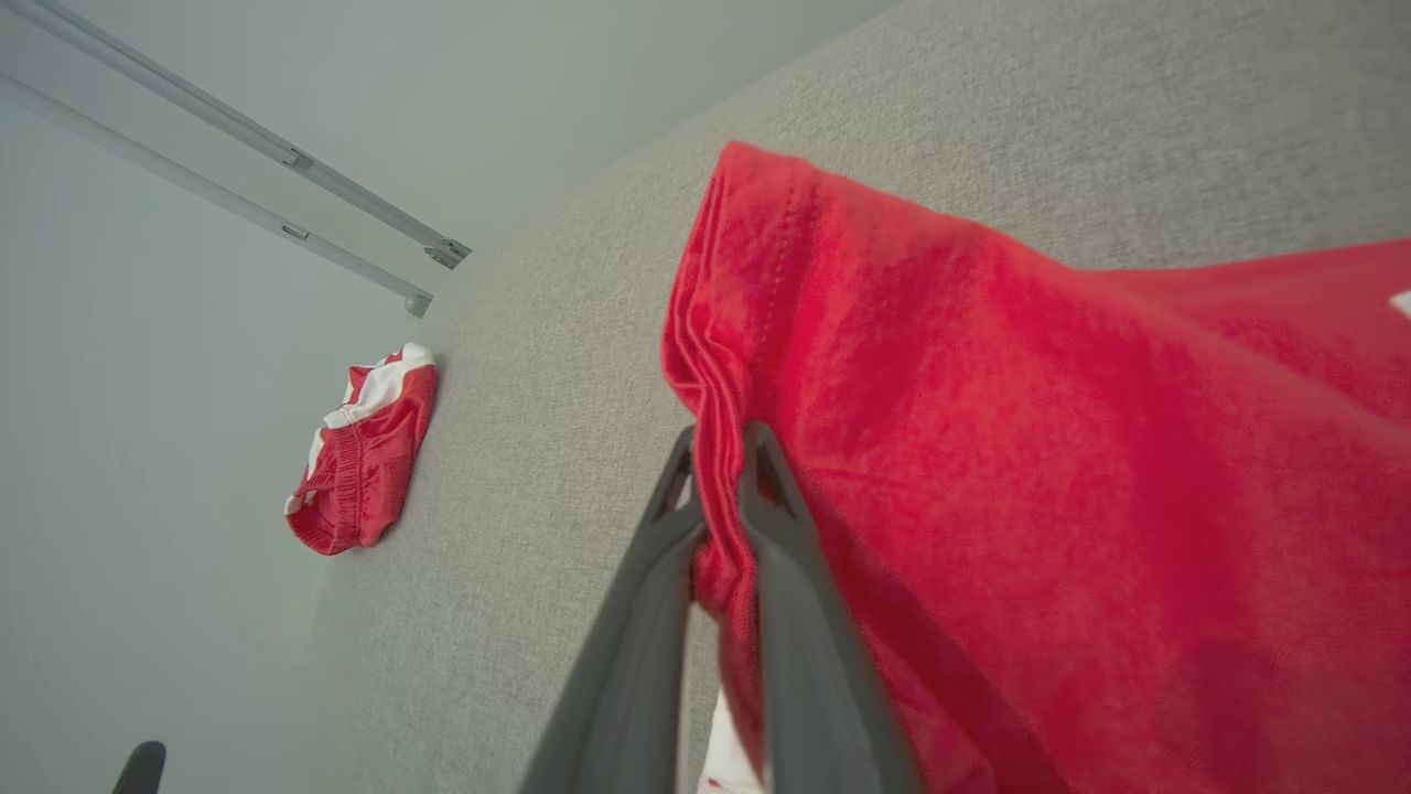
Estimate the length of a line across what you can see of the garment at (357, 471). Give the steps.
Actual size ~ 18.3 cm
Opposite edges: (322, 554), (413, 343)
Size in pixels = sqrt((413 - 322)**2 + (554 - 343)**2) = 230 px
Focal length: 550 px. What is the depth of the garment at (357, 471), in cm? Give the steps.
Depth = focal length * actual size / size in pixels = 550 * 18.3 / 230 = 43.8 cm
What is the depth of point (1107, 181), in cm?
17.7
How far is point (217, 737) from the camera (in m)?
0.76
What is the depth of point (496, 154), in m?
0.84
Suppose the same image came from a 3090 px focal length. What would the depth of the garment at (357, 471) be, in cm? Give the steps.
Depth = focal length * actual size / size in pixels = 3090 * 18.3 / 230 = 245.9 cm
